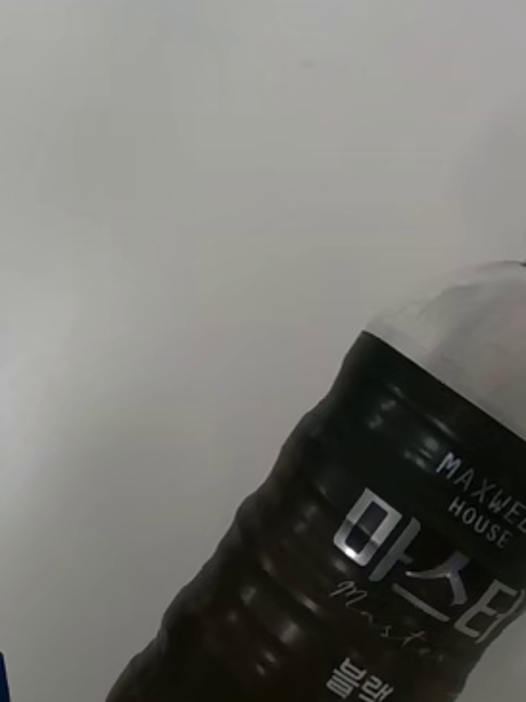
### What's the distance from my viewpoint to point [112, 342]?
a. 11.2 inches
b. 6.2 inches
a. 11.2 inches

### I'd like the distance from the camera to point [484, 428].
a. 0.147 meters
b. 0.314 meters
a. 0.147 meters

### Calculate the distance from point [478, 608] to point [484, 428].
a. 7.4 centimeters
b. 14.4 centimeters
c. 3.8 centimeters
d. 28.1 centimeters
c. 3.8 centimeters

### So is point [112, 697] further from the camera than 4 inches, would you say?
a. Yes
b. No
a. Yes

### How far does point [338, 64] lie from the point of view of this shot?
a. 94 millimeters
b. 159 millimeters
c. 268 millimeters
c. 268 millimeters

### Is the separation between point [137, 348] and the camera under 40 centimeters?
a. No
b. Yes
b. Yes

